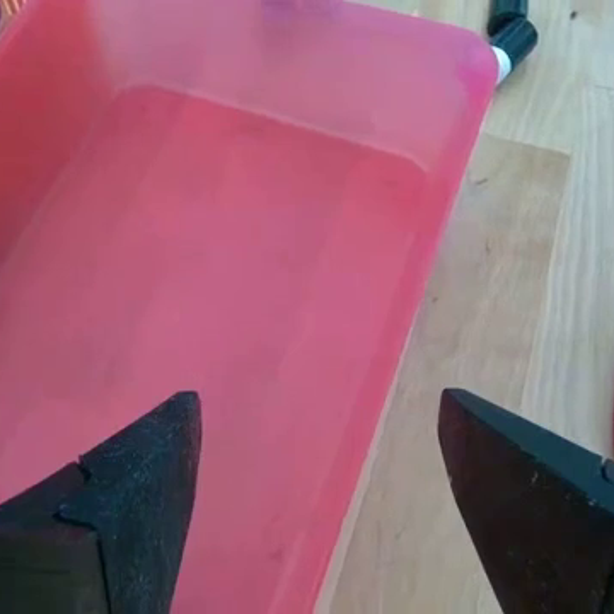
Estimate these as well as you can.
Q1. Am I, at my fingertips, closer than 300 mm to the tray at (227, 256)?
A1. Yes.

